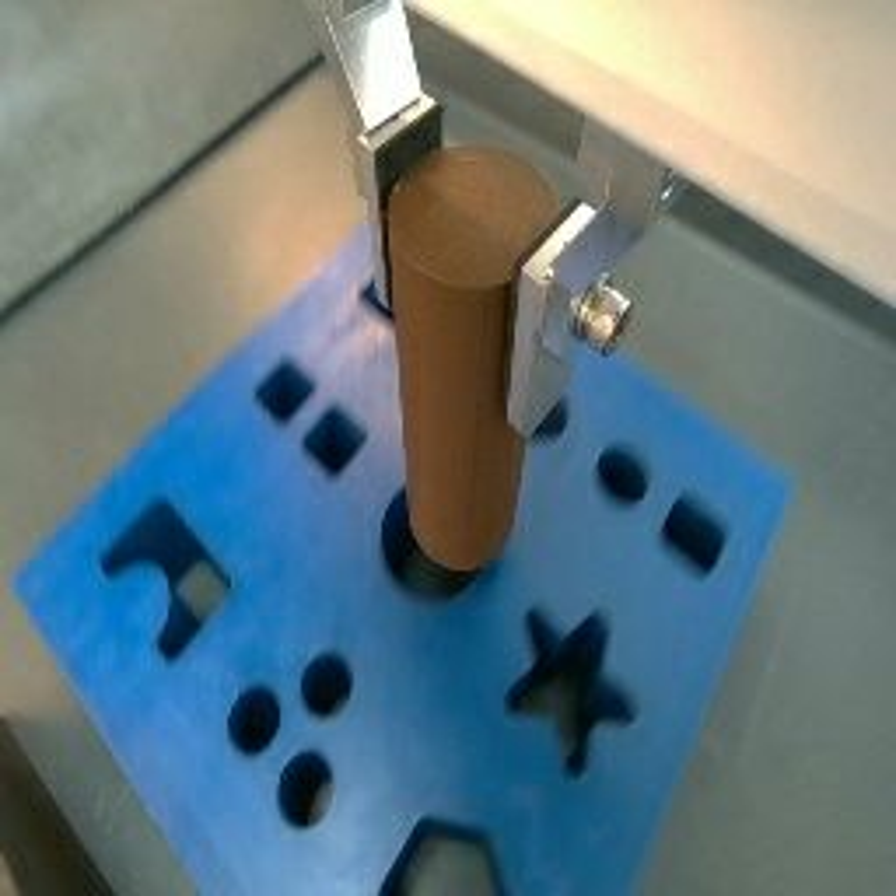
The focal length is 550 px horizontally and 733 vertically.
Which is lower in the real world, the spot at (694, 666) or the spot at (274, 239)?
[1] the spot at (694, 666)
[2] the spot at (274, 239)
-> 2
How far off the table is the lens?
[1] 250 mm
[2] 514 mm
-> 1
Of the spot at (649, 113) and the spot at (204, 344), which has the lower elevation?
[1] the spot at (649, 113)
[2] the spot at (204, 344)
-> 2
